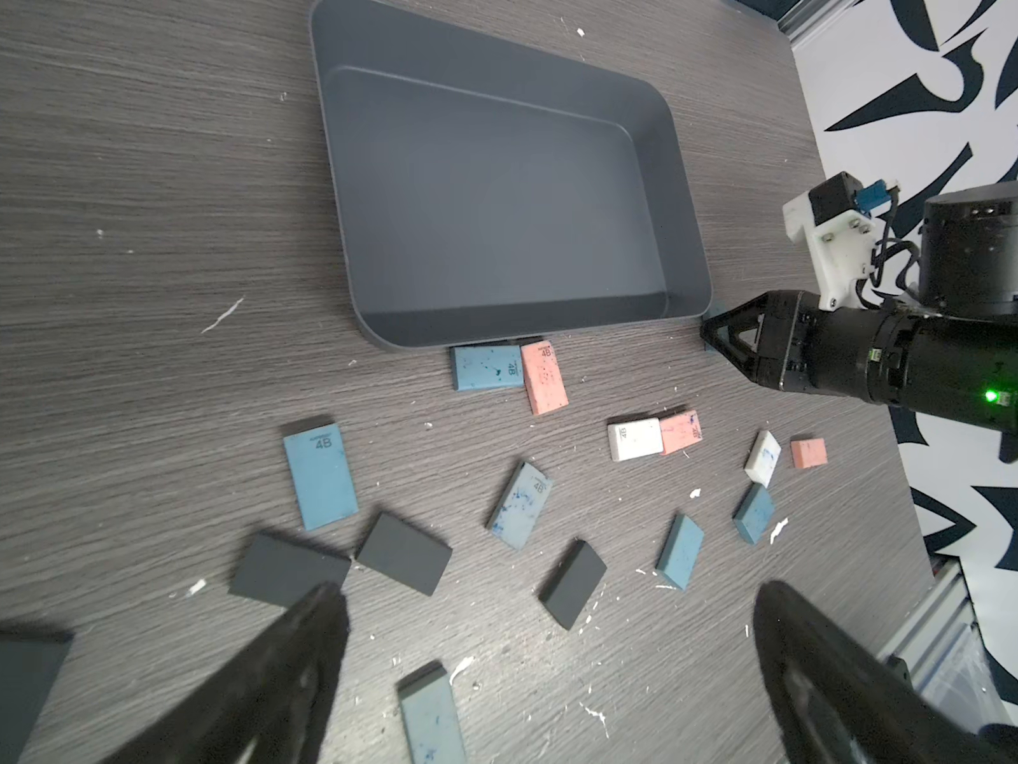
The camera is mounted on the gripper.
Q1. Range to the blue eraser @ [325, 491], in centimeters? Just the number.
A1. 21.0

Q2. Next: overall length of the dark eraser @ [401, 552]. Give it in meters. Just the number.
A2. 0.044

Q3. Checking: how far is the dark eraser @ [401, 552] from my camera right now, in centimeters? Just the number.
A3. 22.3

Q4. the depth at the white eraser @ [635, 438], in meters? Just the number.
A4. 0.319

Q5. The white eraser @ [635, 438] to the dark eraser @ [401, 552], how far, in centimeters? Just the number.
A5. 17.7

